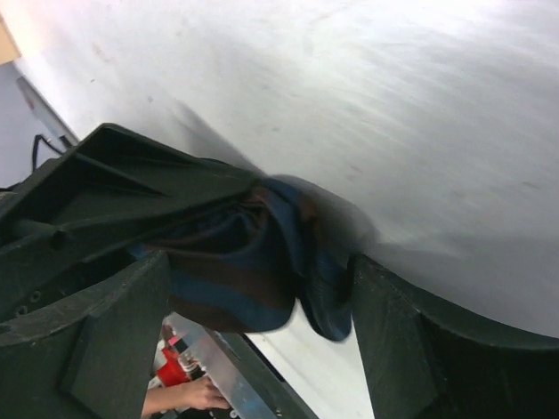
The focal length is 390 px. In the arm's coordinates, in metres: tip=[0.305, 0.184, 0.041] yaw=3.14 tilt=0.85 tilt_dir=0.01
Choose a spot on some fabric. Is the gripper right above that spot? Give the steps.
Fabric: at (251, 261)
Going straight down, the gripper lands at: (311, 221)
Offset right in the image ~ -0.003 m
Offset up in the image ~ -0.004 m
Image right, in the arm's axes = (cos(yaw), sin(yaw)) = (cos(3.14), sin(3.14)) = (-1.000, 0.002)
Image up, in the arm's axes = (-sin(yaw), cos(yaw)) = (-0.002, -1.000)
Move = offset right * image right + offset up * image up = -0.003 * (-1.000, 0.002) + (-0.004) * (-0.002, -1.000) = (0.003, 0.004) m
New position = tip + move = (0.305, 0.184) + (0.003, 0.004) = (0.308, 0.188) m
Length of the move = sqrt(0.003**2 + 0.004**2) = 0.005 m
Lined up (within 0.02 m)? 0.005 < 0.02, so yes
